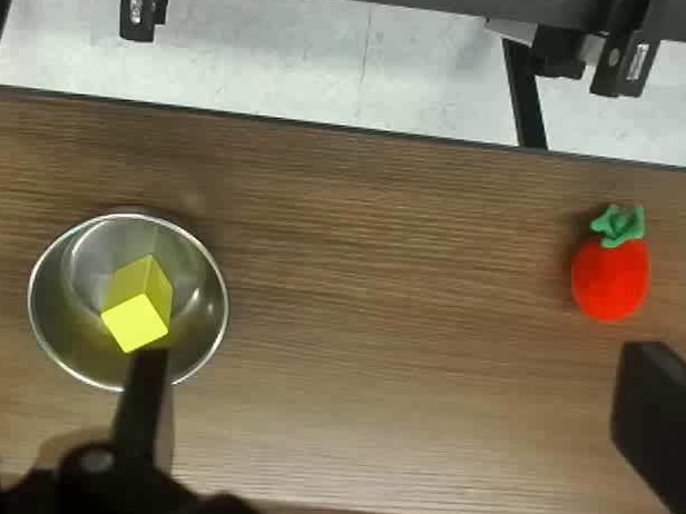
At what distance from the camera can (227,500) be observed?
97 millimetres

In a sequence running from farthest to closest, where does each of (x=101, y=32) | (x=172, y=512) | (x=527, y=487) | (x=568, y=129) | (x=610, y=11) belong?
(x=568, y=129) → (x=101, y=32) → (x=527, y=487) → (x=610, y=11) → (x=172, y=512)

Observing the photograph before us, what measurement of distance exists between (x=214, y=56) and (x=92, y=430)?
738 mm

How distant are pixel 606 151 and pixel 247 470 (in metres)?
0.923

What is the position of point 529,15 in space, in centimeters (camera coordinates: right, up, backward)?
(10.6, 13.9, -49.2)

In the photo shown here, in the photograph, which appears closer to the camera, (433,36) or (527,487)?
(527,487)

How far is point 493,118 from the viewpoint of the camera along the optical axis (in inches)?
50.00

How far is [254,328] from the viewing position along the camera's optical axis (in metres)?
0.555

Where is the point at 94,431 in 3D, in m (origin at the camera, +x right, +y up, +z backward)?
(-0.179, -0.125, -0.567)

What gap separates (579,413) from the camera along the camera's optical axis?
0.611 metres

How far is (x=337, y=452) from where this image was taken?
0.600 meters

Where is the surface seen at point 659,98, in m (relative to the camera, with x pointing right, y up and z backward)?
(0.470, 0.237, -1.298)

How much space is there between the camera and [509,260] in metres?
0.551

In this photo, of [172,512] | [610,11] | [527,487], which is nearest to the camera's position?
[172,512]

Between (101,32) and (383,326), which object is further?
(101,32)

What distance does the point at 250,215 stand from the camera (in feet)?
1.722

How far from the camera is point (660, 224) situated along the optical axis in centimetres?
55.8

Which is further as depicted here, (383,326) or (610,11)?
(383,326)

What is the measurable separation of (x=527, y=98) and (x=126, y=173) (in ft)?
2.237

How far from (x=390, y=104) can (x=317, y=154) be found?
2.443 ft

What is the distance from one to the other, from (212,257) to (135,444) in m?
0.384

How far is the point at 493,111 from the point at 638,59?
78.6 cm

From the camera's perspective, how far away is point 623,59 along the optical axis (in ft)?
1.588
